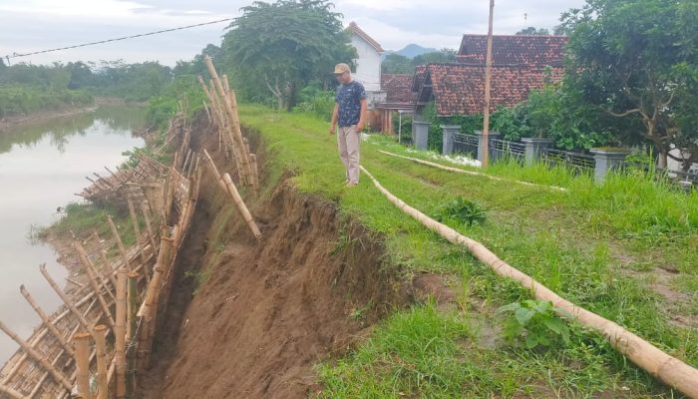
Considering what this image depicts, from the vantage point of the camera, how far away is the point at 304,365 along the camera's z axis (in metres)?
4.51

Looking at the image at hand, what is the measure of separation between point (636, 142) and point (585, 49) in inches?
92.3

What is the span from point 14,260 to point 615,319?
728 inches

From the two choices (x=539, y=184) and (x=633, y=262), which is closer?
(x=633, y=262)

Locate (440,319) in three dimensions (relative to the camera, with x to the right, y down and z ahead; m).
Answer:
(0.55, 0.73, 3.46)

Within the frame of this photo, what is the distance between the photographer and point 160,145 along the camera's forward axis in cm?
2656

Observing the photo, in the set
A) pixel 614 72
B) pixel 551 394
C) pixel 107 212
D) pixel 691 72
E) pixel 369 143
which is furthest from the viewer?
pixel 107 212

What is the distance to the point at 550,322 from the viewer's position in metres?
3.07

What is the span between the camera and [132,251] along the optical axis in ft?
34.0

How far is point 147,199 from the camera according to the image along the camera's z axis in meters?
13.4

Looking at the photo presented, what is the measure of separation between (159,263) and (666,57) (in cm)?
957

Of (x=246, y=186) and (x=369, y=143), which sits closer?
(x=246, y=186)

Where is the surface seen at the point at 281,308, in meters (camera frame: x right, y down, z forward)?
(-0.76, 1.23, 6.44)

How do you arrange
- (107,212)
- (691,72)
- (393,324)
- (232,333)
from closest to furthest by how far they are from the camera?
(393,324) → (232,333) → (691,72) → (107,212)

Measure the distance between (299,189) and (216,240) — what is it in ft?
9.03

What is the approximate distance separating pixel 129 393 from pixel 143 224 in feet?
31.4

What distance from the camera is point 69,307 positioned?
7.56 m

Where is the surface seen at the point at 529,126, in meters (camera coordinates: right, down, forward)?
(5.41, -2.19, 17.06)

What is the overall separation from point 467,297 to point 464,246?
88 cm

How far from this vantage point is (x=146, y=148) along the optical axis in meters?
27.5

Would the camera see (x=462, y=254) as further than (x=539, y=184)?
No

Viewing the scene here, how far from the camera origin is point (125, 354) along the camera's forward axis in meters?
6.69

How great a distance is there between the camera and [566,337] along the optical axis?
3018 mm
